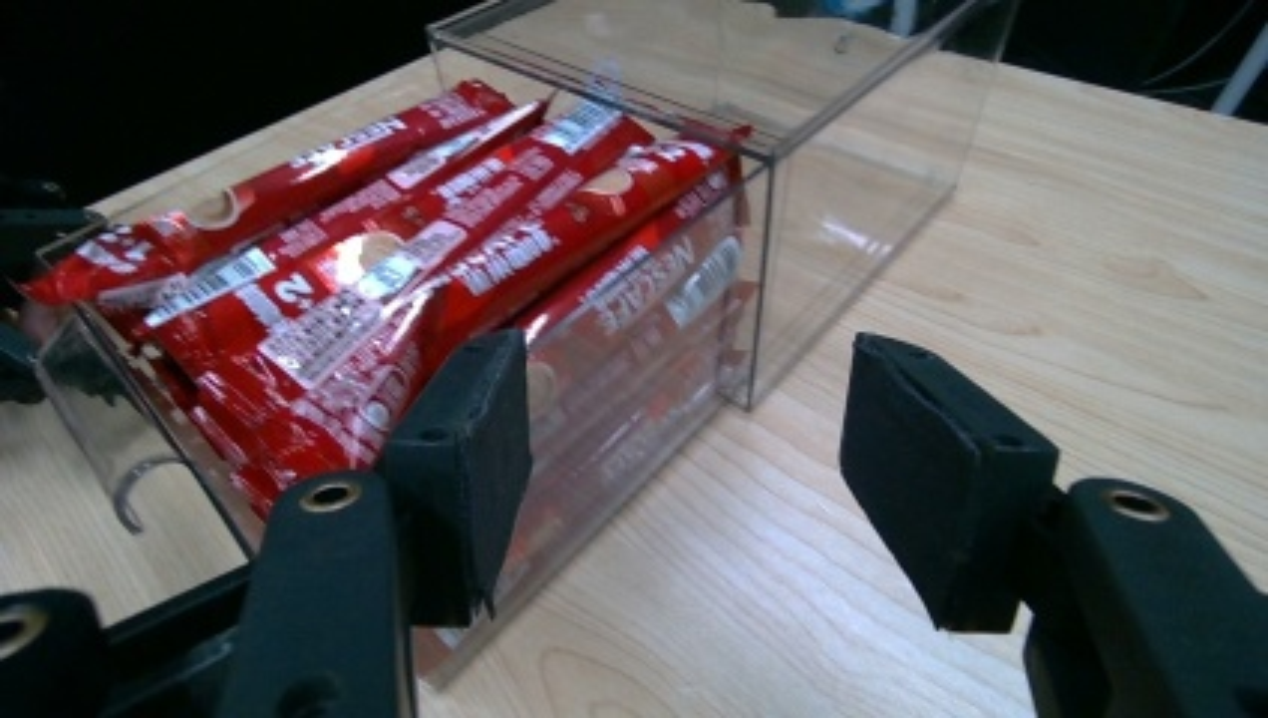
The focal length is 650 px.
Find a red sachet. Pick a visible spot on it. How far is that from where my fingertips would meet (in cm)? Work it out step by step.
Where the fingertips would meet: pixel (684, 396), depth: about 11.2 cm
Red sachet: pixel (124, 264), depth: about 17.1 cm
Forward = object depth - fingertip depth = 17.1 - 11.2 = 5.9 cm
Right of the fingertips: about -14.4 cm
Down from the fingertips: about -3.1 cm
Distance = sqrt(forward^2 + right^2 + down^2) = sqrt(5.9^2 + (-14.4)^2 + (-3.1)^2) = 15.9 cm
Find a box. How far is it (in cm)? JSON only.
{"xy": [859, 97], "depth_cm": 19.3}
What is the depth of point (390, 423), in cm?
12.6
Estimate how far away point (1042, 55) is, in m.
1.280
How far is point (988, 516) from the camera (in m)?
0.074
